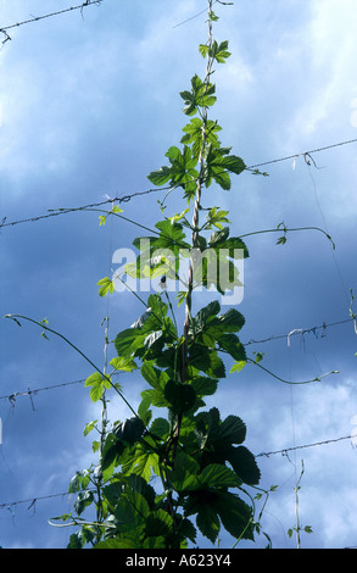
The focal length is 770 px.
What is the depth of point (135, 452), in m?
1.687
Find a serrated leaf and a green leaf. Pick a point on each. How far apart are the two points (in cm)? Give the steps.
Serrated leaf: at (218, 477), depth ≈ 155.6 cm
Green leaf: at (235, 516), depth ≈ 157.7 cm
Gap across the image ≈ 9.2 cm
Depth gap = 157.7 - 155.6 = 2.1 cm
Straight-line distance = √(gap across the image² + depth gap²) = √(9.2² + 2.1²) = 9.4 cm
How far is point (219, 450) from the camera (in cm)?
164.0
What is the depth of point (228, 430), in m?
1.630
